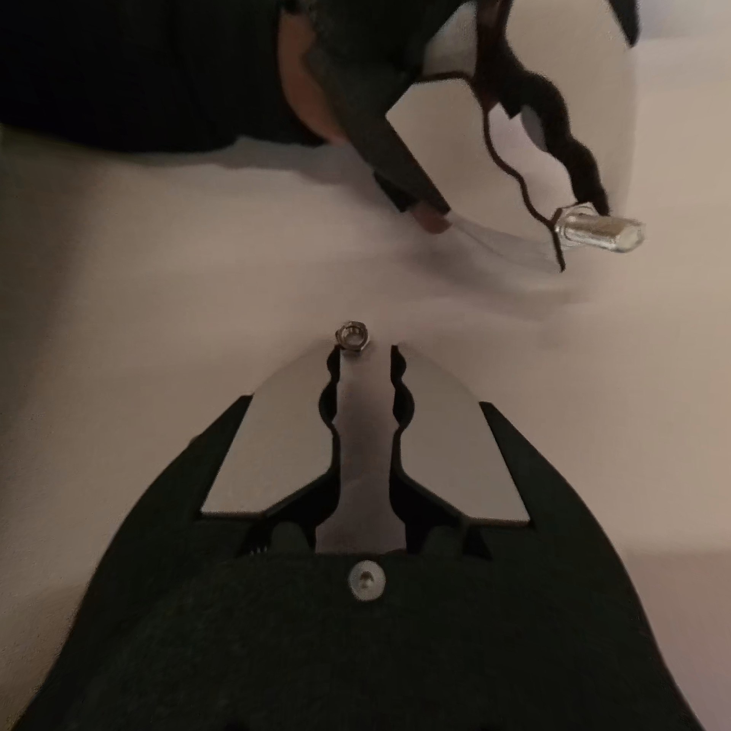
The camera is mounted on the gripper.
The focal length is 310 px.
> At what distance from the camera does the spot at (273, 258) appear? Give it in m. Just the number.
0.178
> Could you check if the spot at (396, 651) is closer to the camera than 0.025 metres? (yes/no)
no
> Judging by depth only, is the spot at (48, 232) nearer to the viewer than the spot at (452, 493)? (yes/no)
no
